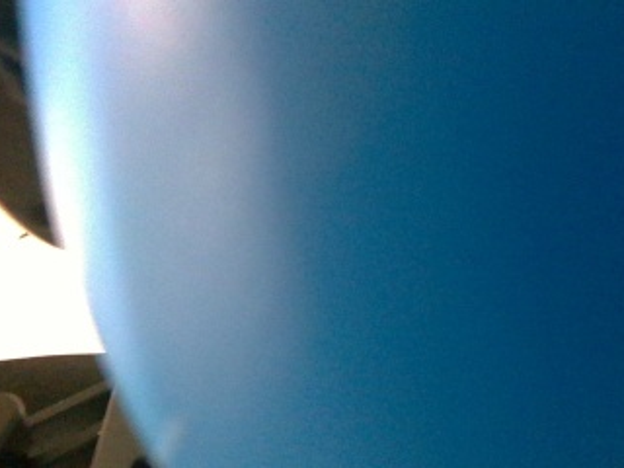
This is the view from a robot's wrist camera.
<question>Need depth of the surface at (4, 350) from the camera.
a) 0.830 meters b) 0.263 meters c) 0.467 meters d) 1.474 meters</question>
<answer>a</answer>
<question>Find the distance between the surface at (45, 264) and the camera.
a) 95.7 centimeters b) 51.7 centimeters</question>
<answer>a</answer>
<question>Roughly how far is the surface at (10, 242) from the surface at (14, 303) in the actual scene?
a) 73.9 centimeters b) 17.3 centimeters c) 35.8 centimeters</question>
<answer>b</answer>
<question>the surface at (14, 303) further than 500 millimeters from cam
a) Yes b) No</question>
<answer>a</answer>
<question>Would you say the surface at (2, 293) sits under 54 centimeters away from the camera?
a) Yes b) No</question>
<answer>b</answer>
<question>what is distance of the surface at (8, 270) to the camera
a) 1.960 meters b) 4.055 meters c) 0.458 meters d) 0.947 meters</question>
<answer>d</answer>
